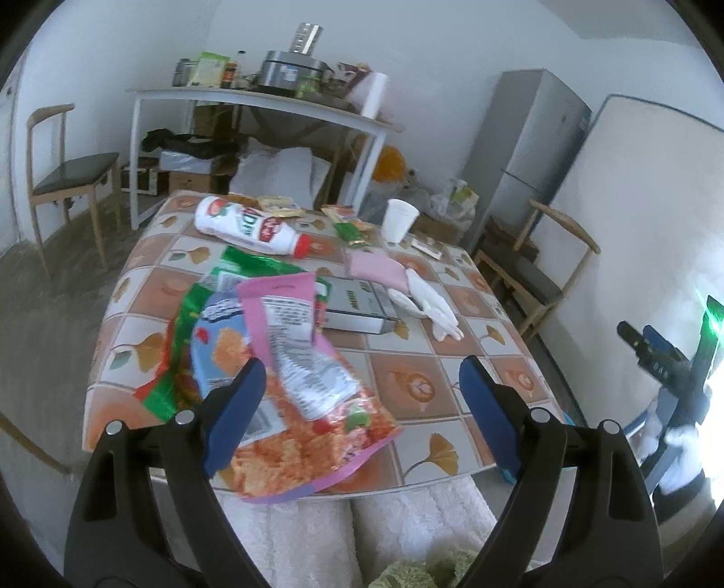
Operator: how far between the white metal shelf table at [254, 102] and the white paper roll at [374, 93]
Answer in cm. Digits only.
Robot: 44.7
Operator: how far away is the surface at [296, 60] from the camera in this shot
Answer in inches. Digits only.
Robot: 32.0
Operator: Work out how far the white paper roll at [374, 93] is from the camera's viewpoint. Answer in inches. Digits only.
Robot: 30.7
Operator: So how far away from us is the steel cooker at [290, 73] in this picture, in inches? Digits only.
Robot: 32.8
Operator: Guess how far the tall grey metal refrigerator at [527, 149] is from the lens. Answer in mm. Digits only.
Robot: 1524
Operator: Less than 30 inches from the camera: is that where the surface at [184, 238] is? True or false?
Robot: true
